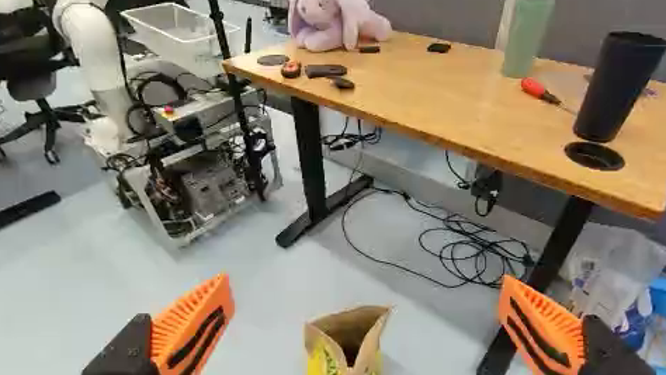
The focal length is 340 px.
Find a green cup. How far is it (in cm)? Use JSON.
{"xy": [527, 37], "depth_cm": 78.4}
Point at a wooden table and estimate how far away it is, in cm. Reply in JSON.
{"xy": [467, 101], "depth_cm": 73.0}
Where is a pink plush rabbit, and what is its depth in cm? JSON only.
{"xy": [332, 16], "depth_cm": 94.9}
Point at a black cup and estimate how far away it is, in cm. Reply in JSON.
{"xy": [621, 84], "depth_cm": 53.4}
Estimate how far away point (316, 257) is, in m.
1.316
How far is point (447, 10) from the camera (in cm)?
106.1
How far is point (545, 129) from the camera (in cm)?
63.2
